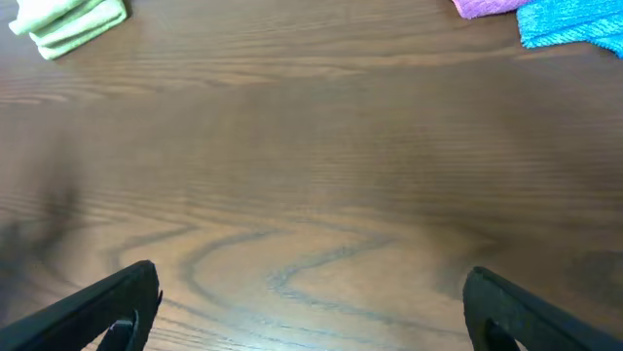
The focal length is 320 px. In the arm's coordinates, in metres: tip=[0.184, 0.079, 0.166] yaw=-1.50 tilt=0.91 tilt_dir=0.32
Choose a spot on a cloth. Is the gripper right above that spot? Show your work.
Cloth: at (557, 20)
Going straight down, the gripper lands at: (375, 312)
Offset right in the image ≈ 0.182 m
Offset up in the image ≈ 0.237 m
Image right, in the arm's axes = (cos(yaw), sin(yaw)) = (cos(-1.50), sin(-1.50)) = (0.071, -0.997)
Image up, in the arm's axes = (-sin(yaw), cos(yaw)) = (0.997, 0.071)
Move = offset right · image right + offset up · image up = 0.182 · (0.071, -0.997) + 0.237 · (0.997, 0.071) = (0.249, -0.165) m
Goal = tip + move = (0.184, 0.079) + (0.249, -0.165) = (0.433, -0.086) m
Distance to move = √(0.249² + (-0.165)²) = 0.299 m
Lined up (within 0.02 m)? 0.299 ≥ 0.02, so no
